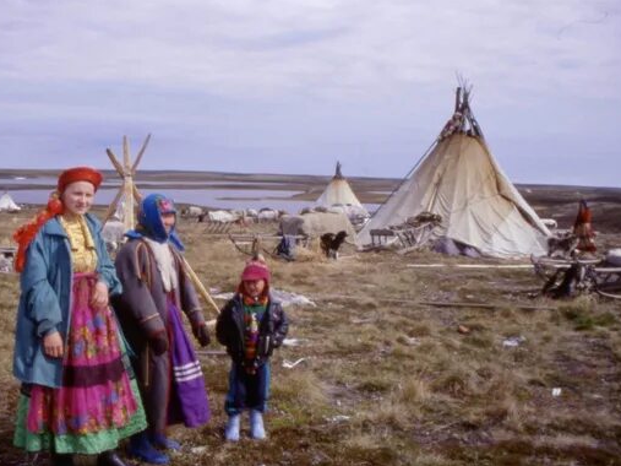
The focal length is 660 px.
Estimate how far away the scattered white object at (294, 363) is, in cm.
685.5
